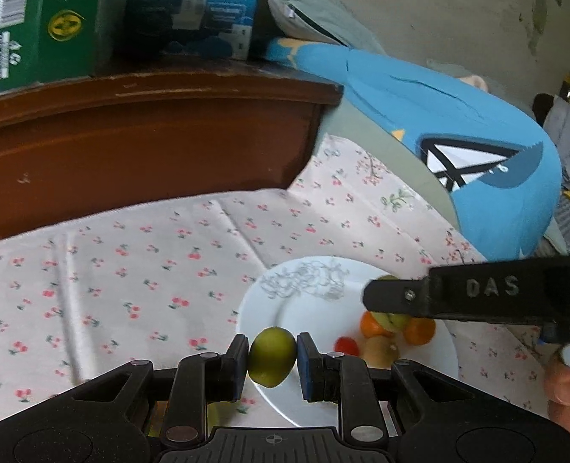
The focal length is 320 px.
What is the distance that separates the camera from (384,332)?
254 mm

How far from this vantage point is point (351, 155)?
411mm

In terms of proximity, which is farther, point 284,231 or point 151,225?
point 284,231

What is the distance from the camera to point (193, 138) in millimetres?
358

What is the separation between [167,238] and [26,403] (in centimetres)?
22.6

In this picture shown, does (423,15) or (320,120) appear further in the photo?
(423,15)

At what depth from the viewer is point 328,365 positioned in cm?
10.2

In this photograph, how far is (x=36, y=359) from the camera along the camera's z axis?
181 millimetres

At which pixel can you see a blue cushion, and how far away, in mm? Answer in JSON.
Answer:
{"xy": [465, 141], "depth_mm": 277}

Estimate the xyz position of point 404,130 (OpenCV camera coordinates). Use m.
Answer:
(0.138, -0.120, 0.338)

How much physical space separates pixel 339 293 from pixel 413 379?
237mm

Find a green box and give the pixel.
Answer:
(42, 27)

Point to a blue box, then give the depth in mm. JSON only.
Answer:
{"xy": [210, 10], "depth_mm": 443}

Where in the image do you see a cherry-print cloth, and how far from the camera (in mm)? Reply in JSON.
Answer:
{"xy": [104, 277], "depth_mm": 268}

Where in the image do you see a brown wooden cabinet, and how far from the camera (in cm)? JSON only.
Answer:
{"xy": [139, 141], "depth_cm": 32.1}

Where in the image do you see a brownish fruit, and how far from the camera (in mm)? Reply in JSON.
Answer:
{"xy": [380, 349], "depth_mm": 233}

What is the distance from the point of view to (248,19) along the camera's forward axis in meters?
0.46

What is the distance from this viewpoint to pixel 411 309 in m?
0.15

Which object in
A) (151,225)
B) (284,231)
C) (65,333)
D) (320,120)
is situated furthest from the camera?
(320,120)

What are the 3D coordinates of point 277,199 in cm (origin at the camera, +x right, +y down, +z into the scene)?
(-1.0, -4.4, 44.0)

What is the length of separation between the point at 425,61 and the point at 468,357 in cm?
100.6

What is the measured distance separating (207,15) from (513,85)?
1.54 meters

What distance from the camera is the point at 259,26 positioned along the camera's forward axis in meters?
0.50
